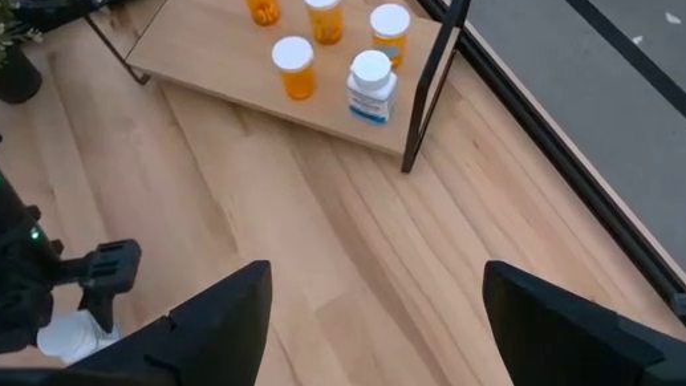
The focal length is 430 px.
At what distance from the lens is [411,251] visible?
0.50 meters

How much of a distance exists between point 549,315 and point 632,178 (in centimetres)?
162.8

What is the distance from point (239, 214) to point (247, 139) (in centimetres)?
10.4

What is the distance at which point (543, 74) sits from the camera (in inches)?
62.54

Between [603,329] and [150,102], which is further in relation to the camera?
[150,102]

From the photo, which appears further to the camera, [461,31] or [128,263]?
[461,31]

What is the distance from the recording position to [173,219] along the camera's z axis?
0.54 metres

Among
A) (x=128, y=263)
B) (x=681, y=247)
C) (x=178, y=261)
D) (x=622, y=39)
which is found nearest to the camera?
(x=128, y=263)

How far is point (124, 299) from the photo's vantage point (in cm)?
50.2

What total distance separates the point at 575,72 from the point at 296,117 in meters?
1.44

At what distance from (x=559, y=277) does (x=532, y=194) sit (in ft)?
0.34

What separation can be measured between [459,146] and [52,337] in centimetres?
49.3

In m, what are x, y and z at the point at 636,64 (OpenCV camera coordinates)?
(1.074, -0.471, 1.579)

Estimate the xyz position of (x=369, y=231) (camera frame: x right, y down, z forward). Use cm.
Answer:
(3.2, 4.6, 51.5)

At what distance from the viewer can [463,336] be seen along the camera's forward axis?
0.47 m

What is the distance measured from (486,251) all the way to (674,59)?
1604 mm

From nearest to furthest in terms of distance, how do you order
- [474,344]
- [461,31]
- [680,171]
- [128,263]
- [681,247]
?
[128,263]
[474,344]
[461,31]
[681,247]
[680,171]

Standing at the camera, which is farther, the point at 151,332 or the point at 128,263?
the point at 128,263

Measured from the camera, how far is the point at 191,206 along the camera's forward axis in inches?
21.30

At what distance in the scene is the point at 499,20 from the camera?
169.1 centimetres

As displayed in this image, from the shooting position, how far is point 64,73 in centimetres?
63.2

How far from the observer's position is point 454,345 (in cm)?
46.3

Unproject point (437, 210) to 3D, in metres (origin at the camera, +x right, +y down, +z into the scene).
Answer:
(0.113, 0.021, 0.520)
